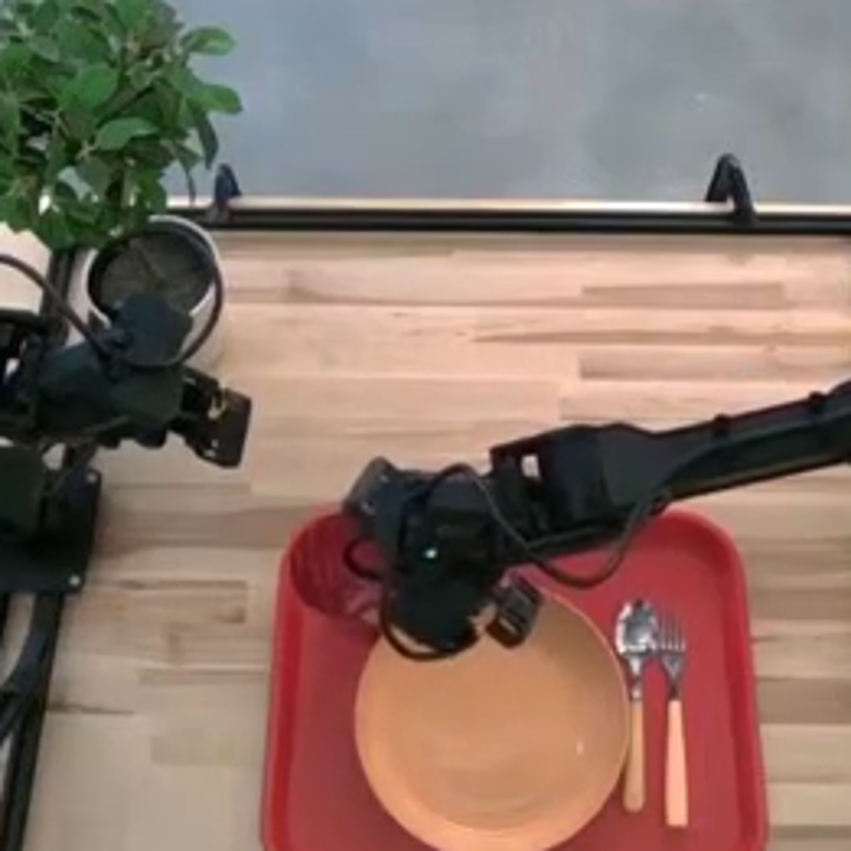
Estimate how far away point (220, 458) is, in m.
0.770
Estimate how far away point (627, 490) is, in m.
0.664
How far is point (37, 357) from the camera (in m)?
0.692
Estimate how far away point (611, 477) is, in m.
0.668
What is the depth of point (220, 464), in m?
0.772
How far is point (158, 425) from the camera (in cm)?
79.7
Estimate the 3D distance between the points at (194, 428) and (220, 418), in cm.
2.9
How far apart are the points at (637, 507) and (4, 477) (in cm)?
57.3
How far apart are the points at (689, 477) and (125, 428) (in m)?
0.412
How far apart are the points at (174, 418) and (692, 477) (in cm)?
40.3
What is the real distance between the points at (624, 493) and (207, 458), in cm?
31.5
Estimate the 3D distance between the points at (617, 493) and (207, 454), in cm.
31.1
